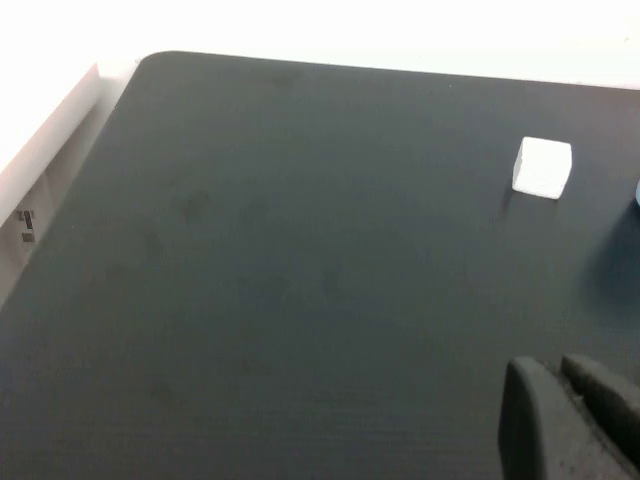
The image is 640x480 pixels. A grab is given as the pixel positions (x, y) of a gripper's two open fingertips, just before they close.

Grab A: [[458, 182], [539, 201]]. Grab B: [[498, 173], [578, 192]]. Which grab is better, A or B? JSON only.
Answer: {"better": "B", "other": "misses"}

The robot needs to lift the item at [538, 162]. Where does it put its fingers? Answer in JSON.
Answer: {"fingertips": [[499, 163], [577, 181]]}

